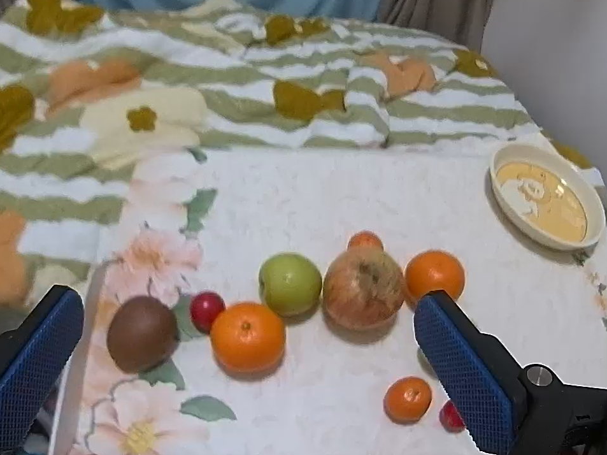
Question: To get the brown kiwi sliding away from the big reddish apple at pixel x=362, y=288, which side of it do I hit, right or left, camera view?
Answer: right

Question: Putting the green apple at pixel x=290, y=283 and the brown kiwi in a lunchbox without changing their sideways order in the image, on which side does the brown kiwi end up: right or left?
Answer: left

